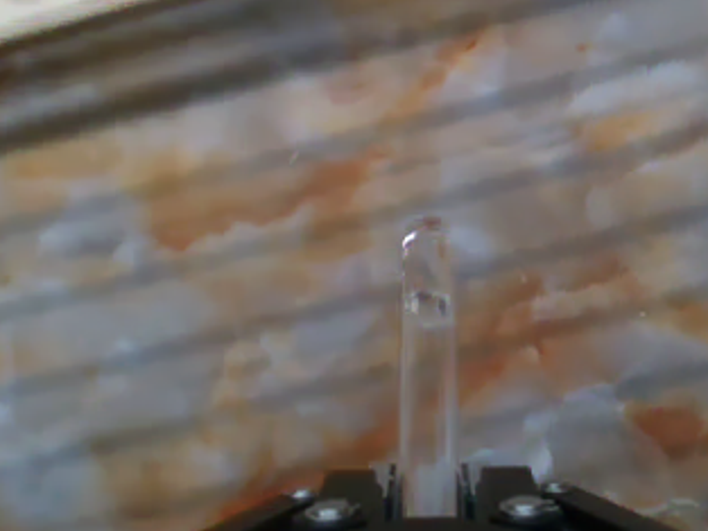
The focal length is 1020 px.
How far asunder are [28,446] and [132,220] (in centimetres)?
13.3

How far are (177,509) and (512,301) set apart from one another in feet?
0.681

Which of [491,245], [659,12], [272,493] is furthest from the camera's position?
[272,493]

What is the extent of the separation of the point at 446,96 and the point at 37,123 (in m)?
0.196

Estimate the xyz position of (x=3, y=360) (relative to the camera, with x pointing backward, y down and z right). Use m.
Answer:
(-0.538, 0.047, -0.175)

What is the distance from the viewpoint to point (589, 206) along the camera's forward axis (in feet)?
1.649

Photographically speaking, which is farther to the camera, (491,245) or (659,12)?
(491,245)

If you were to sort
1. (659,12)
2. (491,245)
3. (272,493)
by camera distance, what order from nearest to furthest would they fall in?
(659,12) → (491,245) → (272,493)

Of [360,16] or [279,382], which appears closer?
[360,16]

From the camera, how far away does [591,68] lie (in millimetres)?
484

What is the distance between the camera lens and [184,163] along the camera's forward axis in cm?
50.5

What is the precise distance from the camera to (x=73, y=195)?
0.512 m

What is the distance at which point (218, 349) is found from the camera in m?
0.532

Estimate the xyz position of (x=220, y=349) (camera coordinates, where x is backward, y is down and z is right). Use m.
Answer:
(-0.532, 0.042, -0.067)

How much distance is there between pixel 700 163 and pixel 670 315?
80mm

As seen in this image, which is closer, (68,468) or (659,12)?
(659,12)

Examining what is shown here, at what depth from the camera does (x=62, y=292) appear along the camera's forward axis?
52.7 centimetres

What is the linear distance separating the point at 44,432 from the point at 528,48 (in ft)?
1.029

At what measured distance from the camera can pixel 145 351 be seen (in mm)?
534

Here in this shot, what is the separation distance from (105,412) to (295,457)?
9.9 cm

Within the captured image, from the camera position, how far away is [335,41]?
0.485m

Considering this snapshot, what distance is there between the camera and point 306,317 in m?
0.525

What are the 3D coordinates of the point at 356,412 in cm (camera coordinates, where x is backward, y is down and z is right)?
(-53.9, 7.6, 0.2)
